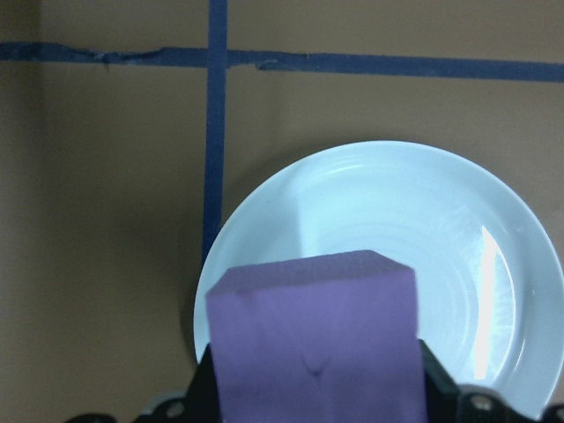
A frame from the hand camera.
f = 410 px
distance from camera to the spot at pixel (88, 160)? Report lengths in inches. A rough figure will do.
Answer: 9 inches
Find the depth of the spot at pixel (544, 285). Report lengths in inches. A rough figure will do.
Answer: 9 inches
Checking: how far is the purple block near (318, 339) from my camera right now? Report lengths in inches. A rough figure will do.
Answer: 5 inches
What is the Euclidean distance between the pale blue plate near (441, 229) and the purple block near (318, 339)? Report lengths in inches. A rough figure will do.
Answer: 5 inches
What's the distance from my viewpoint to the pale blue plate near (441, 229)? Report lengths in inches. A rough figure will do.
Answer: 9 inches
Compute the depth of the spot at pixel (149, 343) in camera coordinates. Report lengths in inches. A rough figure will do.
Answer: 9 inches
